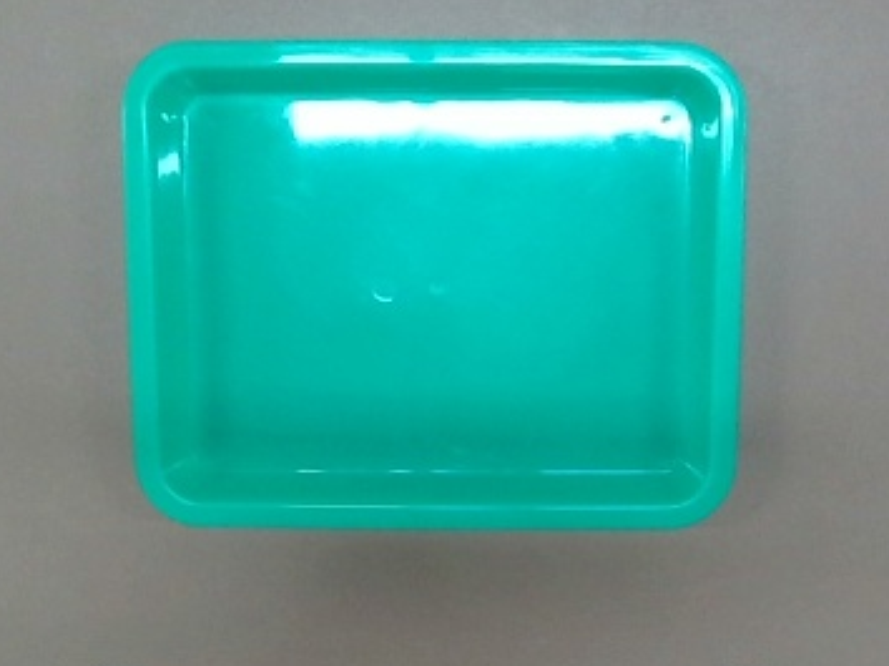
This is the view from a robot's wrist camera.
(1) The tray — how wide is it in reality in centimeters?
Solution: I'd say 33.1 cm.
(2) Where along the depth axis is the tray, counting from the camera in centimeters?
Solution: The camera is 55.3 cm from the tray.
